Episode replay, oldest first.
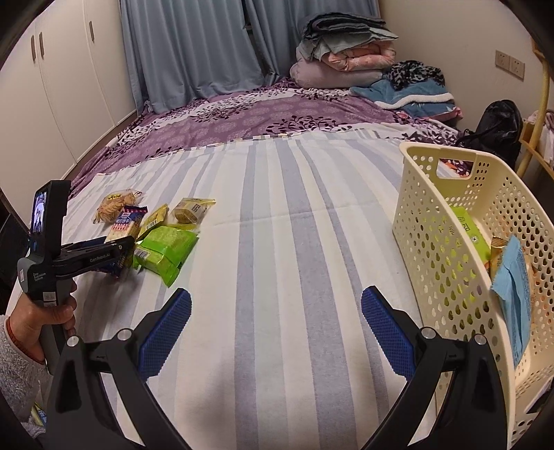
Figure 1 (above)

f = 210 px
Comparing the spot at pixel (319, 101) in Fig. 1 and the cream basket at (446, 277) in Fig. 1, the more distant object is the spot at pixel (319, 101) in Fig. 1.
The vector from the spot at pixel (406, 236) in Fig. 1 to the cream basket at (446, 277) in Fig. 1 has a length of 7.7 cm.
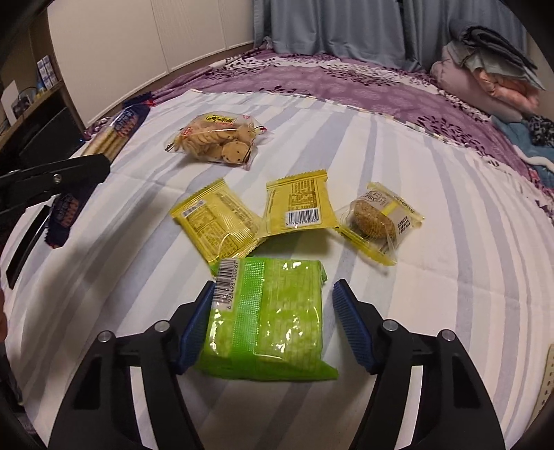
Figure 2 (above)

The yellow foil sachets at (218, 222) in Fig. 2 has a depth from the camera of 15.1 cm.
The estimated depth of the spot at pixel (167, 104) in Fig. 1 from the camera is 118.4 cm.
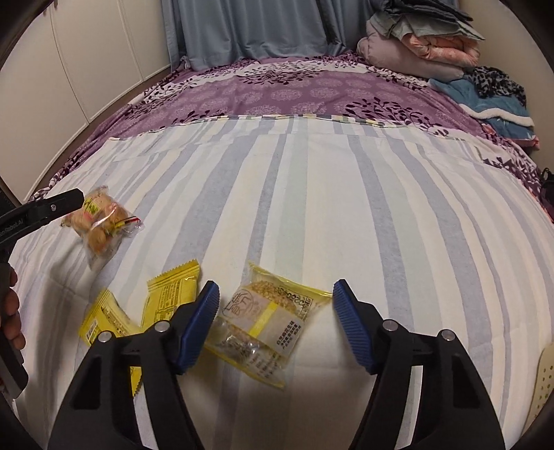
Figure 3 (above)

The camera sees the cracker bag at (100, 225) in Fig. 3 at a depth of 15.2 cm.
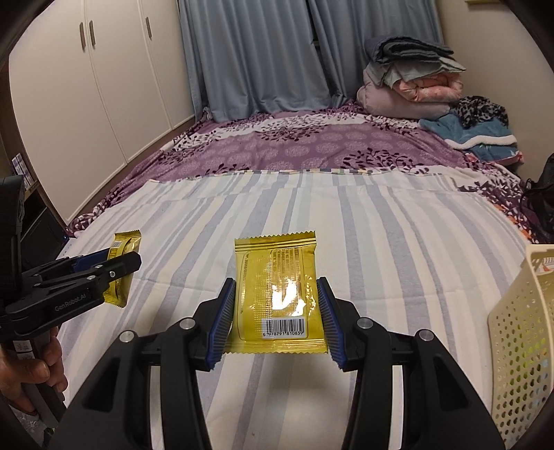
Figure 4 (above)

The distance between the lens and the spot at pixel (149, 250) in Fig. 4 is 35.4 cm.
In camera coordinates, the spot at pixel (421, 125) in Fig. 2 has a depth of 43.4 cm.
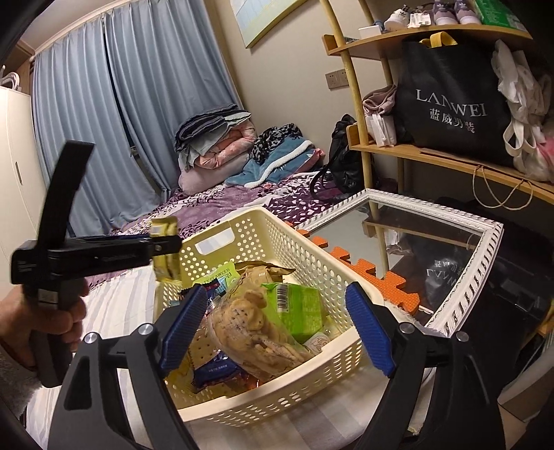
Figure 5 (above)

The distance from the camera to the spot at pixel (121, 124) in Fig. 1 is 101.9 cm.
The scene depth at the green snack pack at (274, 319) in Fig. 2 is 9.4 cm.
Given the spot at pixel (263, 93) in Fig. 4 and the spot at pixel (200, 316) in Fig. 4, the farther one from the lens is the spot at pixel (263, 93) in Fig. 4.
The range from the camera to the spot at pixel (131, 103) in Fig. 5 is 111.5 cm.
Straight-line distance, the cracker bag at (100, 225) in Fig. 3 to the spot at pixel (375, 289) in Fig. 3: 23.7 cm.
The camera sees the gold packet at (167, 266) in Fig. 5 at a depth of 20.8 cm.
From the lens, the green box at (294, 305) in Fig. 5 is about 20.9 cm away.
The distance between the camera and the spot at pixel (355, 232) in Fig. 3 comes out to 15.5 cm.
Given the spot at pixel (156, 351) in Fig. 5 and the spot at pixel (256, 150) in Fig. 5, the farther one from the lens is the spot at pixel (256, 150) in Fig. 5.
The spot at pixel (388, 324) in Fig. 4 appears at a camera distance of 18.6 cm.
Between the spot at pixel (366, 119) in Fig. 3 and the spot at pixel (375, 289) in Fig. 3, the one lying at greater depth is the spot at pixel (366, 119) in Fig. 3.
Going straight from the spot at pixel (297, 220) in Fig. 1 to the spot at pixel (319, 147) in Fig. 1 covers 23.9 cm.
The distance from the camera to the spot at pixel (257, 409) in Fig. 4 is 14.3 cm.
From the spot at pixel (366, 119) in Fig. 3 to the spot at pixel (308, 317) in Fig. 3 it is 47.1 cm.
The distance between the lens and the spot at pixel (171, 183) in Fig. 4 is 72.2 cm.
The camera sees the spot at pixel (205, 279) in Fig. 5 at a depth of 32.5 cm.
